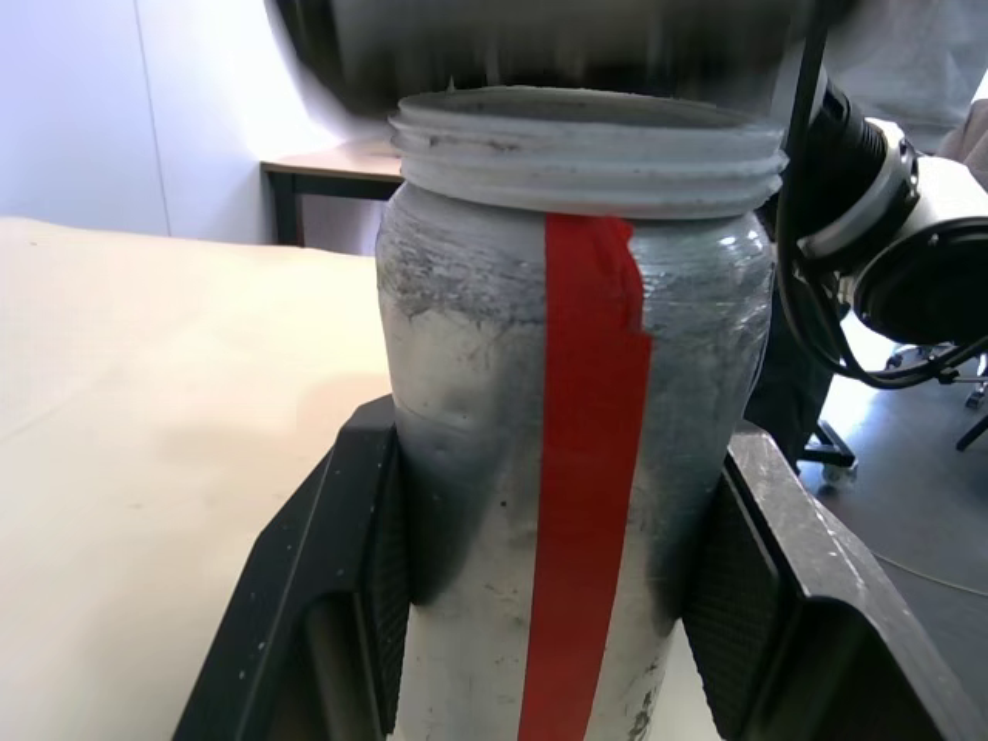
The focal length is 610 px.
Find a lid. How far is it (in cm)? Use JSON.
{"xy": [592, 153], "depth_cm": 5.5}
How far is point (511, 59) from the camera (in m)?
0.065
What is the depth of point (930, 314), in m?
0.265
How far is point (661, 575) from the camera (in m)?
0.071
